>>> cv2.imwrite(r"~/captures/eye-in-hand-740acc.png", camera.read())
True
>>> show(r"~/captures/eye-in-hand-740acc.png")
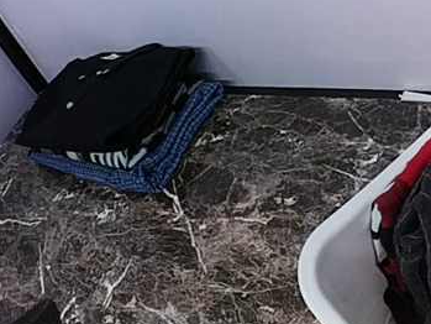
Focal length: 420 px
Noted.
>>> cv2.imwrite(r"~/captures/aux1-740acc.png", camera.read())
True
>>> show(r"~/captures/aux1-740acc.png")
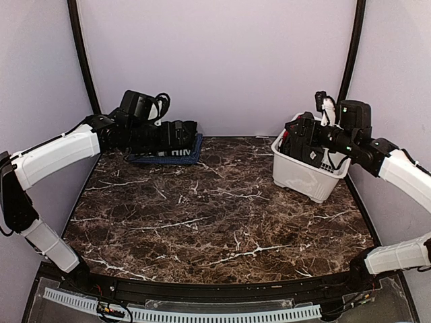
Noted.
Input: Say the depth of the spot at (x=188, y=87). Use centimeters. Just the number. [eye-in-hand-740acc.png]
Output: 62.8
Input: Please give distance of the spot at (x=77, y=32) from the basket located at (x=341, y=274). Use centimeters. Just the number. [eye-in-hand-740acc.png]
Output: 66.2
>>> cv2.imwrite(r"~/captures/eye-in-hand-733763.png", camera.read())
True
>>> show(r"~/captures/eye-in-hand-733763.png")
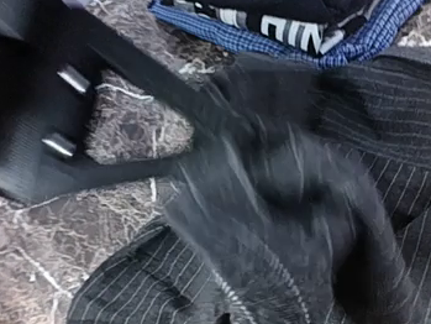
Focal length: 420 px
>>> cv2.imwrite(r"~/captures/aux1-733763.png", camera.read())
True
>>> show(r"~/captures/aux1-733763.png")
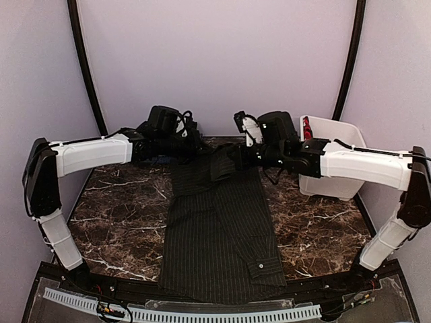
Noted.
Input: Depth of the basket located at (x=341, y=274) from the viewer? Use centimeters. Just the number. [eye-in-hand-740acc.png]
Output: 26.8
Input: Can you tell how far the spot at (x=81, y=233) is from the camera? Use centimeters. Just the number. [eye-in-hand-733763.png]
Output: 41.9
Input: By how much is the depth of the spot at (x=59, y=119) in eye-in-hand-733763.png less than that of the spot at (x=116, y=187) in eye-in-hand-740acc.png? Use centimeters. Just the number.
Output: 46.0
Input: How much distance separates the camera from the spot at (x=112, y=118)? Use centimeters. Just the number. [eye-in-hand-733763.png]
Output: 48.8
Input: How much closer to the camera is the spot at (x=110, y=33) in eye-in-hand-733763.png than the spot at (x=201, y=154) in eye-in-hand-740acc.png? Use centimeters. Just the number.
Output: 46.1
